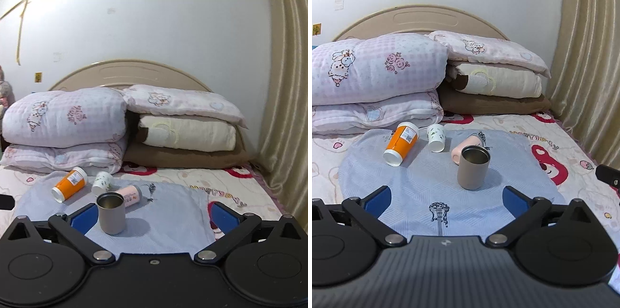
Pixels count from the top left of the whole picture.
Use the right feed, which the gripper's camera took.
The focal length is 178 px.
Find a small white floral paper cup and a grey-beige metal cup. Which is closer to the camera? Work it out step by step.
Small white floral paper cup: at (435, 137), depth ~ 58.1 cm
Grey-beige metal cup: at (473, 167), depth ~ 42.9 cm
Depths: 42.9 < 58.1
Closer to the camera: grey-beige metal cup
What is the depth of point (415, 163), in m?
0.554
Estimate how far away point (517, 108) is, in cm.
88.4
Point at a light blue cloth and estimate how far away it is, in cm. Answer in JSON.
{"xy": [419, 184], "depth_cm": 48.8}
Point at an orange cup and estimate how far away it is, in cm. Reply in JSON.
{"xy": [401, 147], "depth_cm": 52.4}
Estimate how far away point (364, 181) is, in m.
0.470
